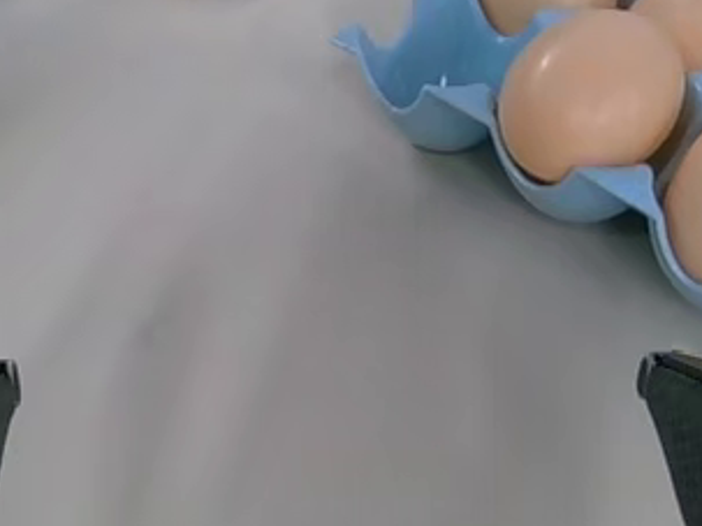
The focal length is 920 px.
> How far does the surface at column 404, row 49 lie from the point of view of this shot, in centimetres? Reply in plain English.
The camera sees the surface at column 404, row 49 at a depth of 27.2 centimetres.
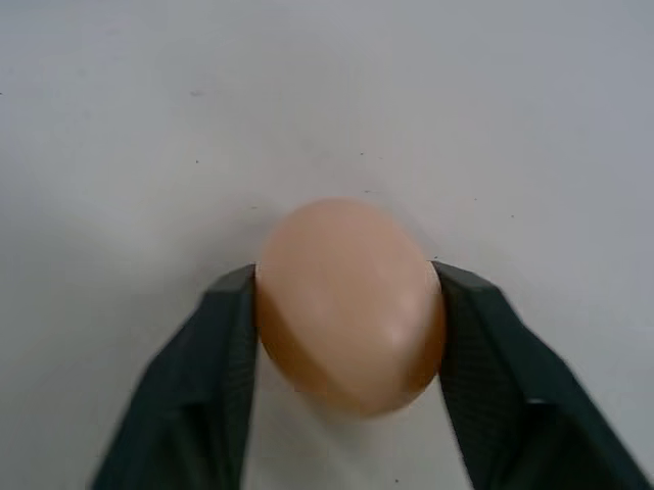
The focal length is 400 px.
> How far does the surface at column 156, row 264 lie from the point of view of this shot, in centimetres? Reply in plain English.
The camera sees the surface at column 156, row 264 at a depth of 11.8 centimetres.
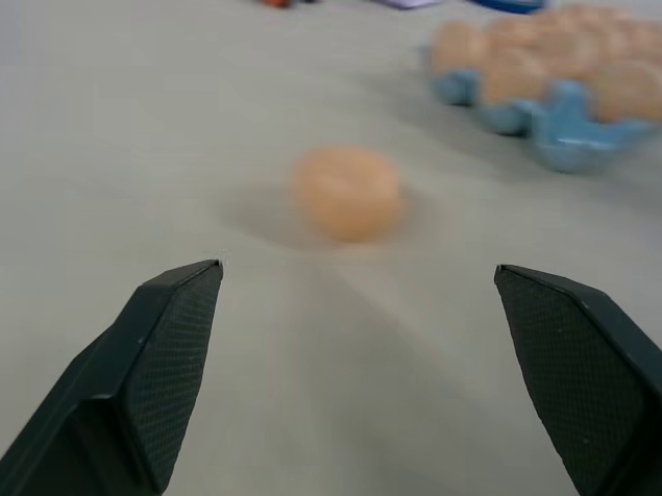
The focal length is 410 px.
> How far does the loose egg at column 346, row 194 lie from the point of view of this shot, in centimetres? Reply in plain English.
The camera sees the loose egg at column 346, row 194 at a depth of 15.4 centimetres.
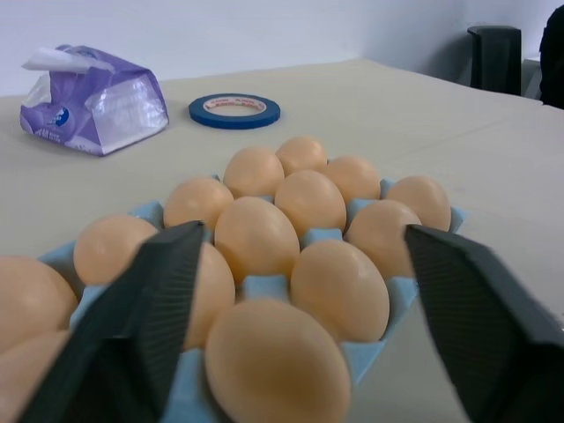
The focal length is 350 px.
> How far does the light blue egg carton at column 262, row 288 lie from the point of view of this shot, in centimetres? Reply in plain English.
The camera sees the light blue egg carton at column 262, row 288 at a depth of 15.3 centimetres.
